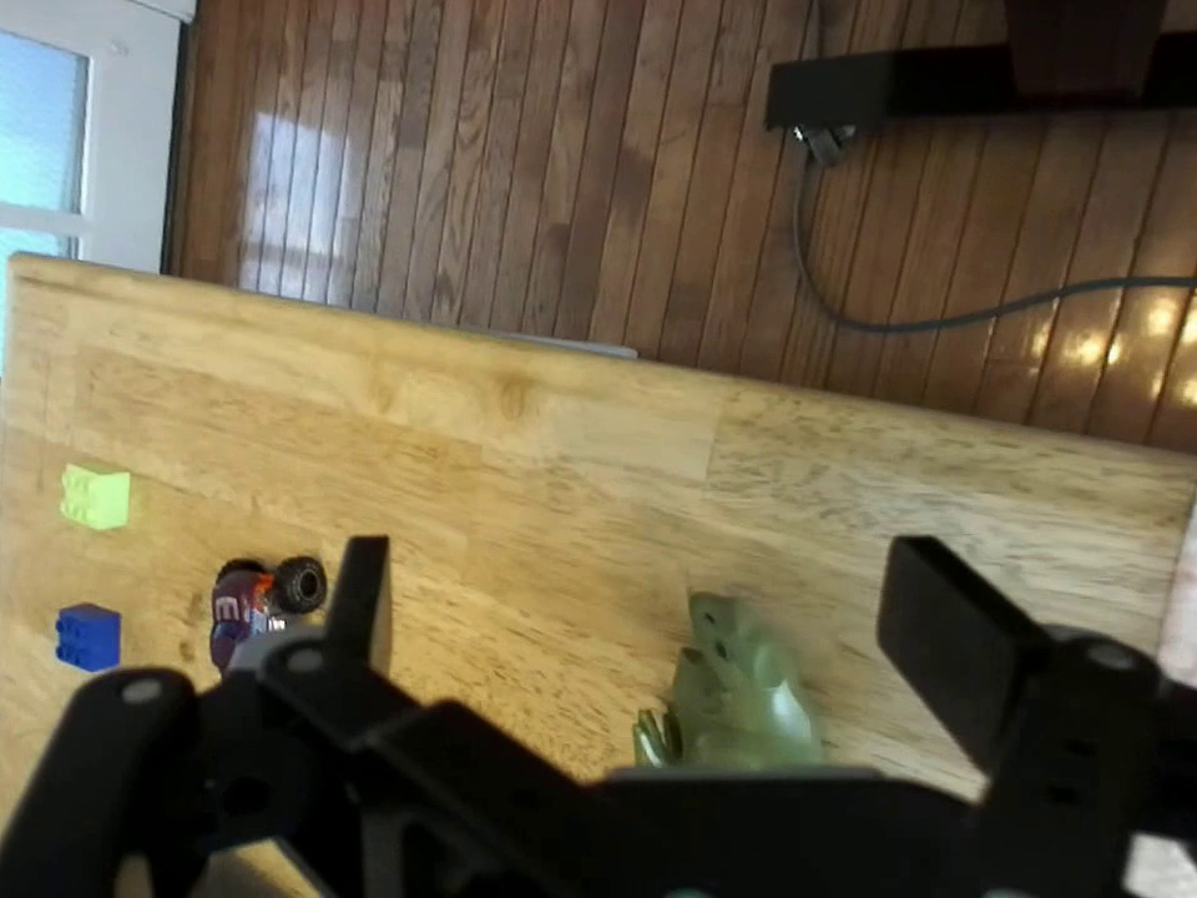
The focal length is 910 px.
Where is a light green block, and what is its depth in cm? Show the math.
Position in the image: (92, 490)
Endpoints: (62, 495), (128, 500)
Size in pixels = sqrt((128 - 62)**2 + (500 - 495)**2) = 66 px
Physical size ~ 3.7 cm
Depth = focal length * physical size / size in pixels = 910 * 3.7 / 66 = 51.0 cm
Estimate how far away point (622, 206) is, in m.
1.327
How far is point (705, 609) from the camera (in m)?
0.309
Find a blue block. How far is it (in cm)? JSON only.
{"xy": [87, 621], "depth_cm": 52.7}
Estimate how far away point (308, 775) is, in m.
0.116
